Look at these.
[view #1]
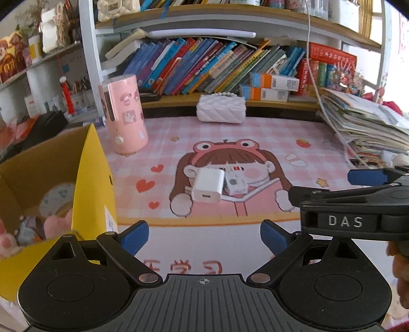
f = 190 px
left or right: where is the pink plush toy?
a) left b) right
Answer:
a) left
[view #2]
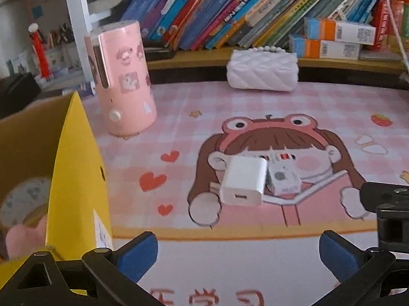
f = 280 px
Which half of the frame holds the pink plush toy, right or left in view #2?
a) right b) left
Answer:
b) left
